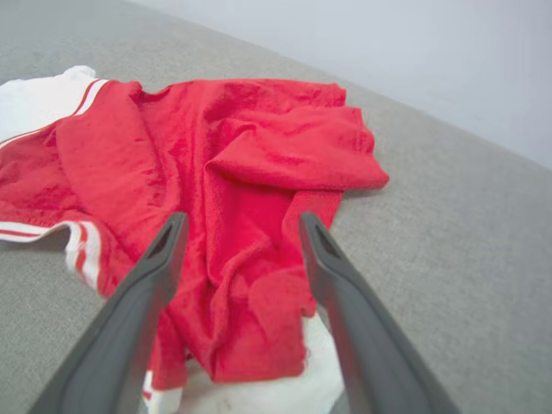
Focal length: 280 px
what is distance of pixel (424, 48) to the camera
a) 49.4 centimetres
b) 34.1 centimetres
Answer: a)
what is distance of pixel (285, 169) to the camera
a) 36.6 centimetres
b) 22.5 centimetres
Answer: b)
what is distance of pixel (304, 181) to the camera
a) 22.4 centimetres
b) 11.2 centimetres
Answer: a)
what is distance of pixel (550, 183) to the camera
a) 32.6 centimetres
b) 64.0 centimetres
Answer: a)
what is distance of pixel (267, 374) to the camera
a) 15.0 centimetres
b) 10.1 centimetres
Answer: a)
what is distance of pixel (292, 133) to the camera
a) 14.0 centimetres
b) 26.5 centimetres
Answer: b)
